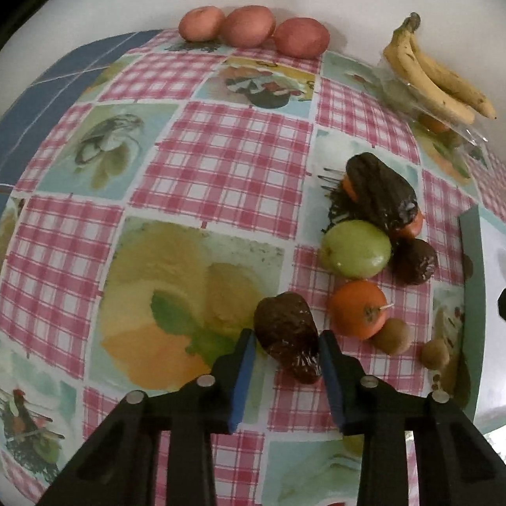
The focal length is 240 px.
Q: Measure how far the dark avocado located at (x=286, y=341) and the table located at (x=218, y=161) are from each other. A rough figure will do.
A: They're about 5 inches apart.
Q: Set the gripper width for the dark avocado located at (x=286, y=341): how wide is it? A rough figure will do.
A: roughly 1 inch
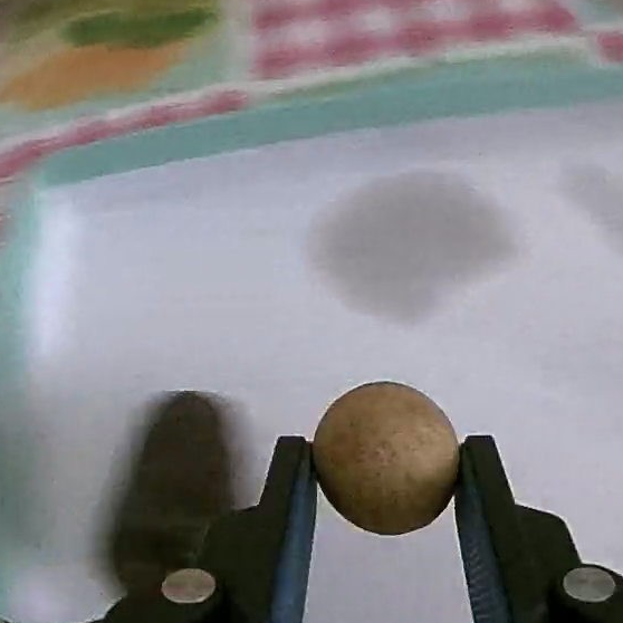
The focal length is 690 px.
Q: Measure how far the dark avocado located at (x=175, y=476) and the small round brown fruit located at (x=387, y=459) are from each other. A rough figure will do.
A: They're about 2 inches apart.
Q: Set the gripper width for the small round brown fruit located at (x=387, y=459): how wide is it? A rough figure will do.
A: roughly 1 inch
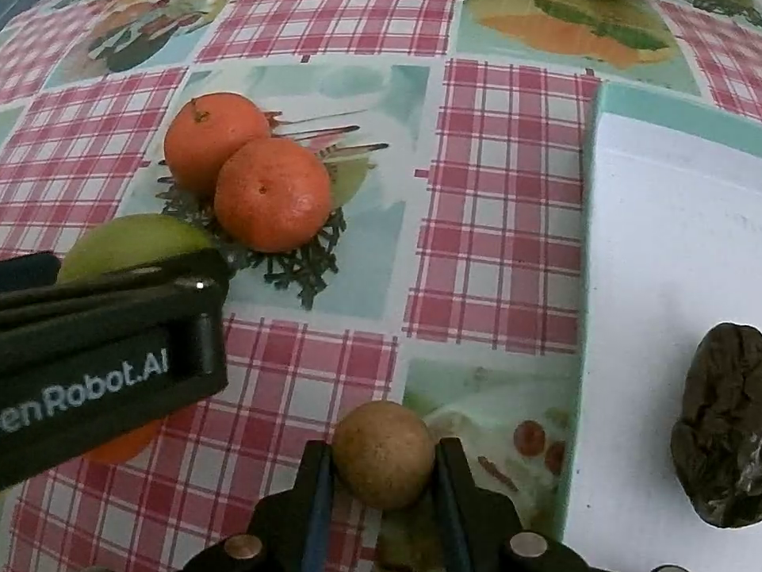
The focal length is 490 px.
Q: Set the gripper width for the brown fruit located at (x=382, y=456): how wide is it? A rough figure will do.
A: roughly 1 inch
